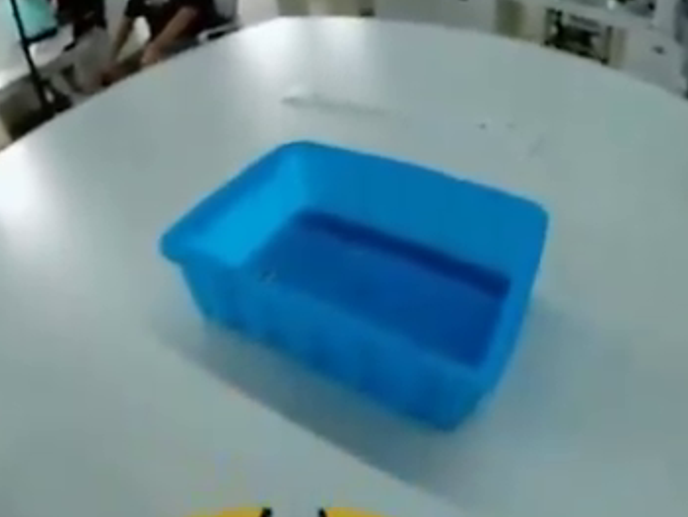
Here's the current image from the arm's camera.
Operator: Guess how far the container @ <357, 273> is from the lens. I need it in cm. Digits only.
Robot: 24.8
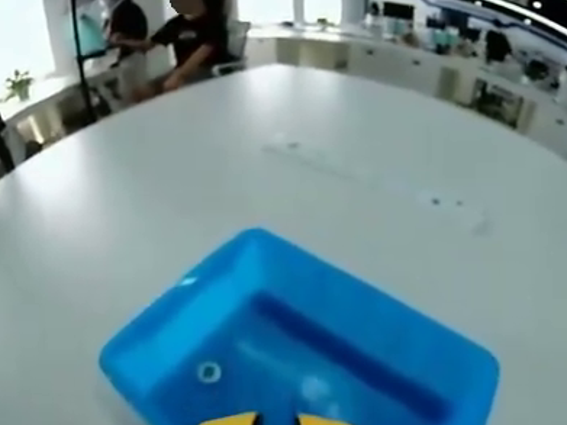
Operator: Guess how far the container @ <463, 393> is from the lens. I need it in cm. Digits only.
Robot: 12.5
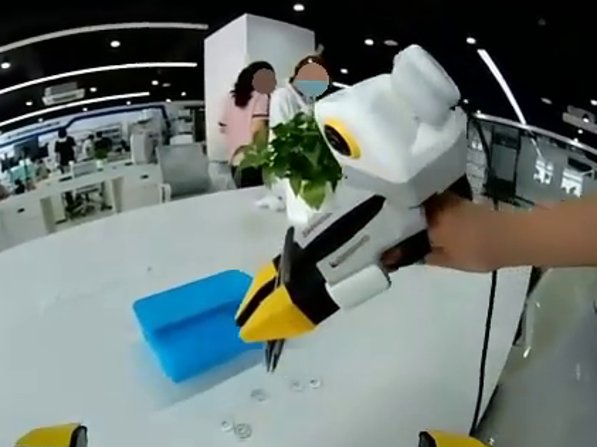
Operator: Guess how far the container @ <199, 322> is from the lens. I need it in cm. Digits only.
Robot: 38.4
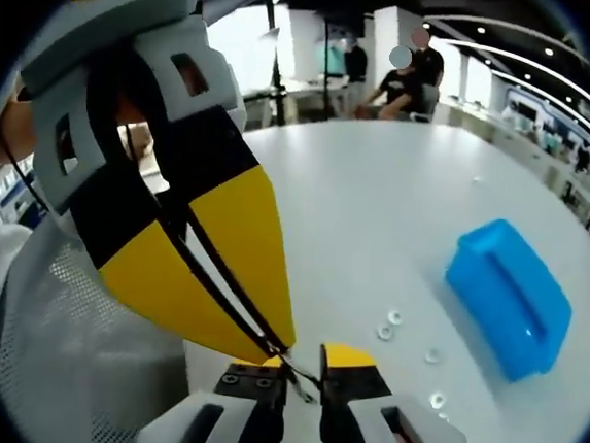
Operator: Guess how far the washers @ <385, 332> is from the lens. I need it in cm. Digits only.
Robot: 16.0
